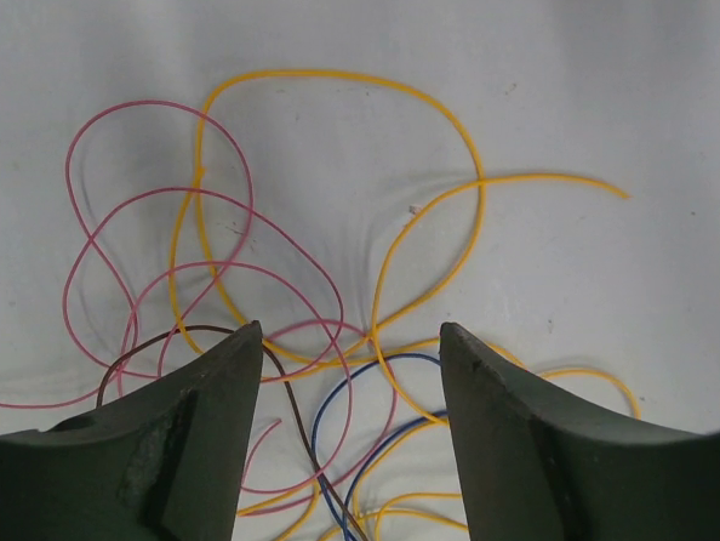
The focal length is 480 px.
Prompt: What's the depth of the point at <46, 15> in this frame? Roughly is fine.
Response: Depth: 16 cm.

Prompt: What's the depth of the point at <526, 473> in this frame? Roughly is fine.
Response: Depth: 8 cm.

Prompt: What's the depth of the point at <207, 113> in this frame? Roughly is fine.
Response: Depth: 17 cm.

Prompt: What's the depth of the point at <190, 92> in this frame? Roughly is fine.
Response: Depth: 17 cm.

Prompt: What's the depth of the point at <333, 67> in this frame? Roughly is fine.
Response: Depth: 18 cm.

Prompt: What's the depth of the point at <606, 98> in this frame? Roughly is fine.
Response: Depth: 20 cm.

